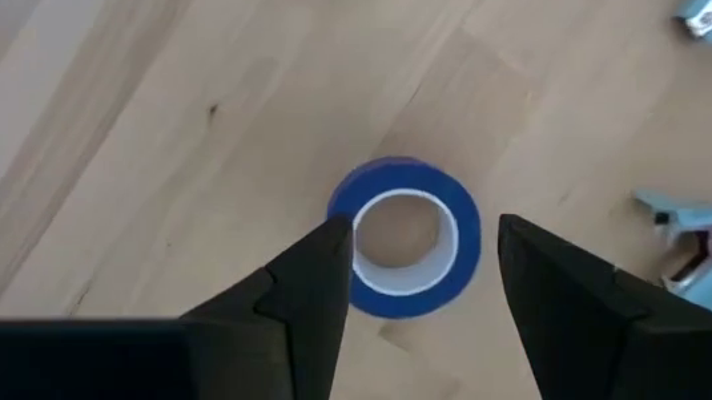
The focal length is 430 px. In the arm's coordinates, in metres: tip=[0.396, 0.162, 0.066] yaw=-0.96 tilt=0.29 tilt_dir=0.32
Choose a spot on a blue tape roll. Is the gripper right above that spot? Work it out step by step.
Blue tape roll: pixel (406, 238)
Spot straight below the gripper: (405, 196)
Gap right in the image ≈ 0.003 m
Gap up in the image ≈ -0.023 m
Image right, in the arm's axes = (cos(yaw), sin(yaw)) = (cos(-0.96), sin(-0.96)) = (0.574, -0.819)
Image up, in the arm's axes = (-sin(yaw), cos(yaw)) = (0.819, 0.574)
Move = gap right × image right + gap up × image up = 0.003 × (0.574, -0.819) + (-0.023) × (0.819, 0.574) = (-0.017, -0.016) m
New position = tip + move = (0.396, 0.162) + (-0.017, -0.016) = (0.379, 0.146) m
Distance to move = √((-0.017)² + (-0.016)²) = 0.023 m
Lined up (within 0.02 m)? 0.023 ≥ 0.02, so no
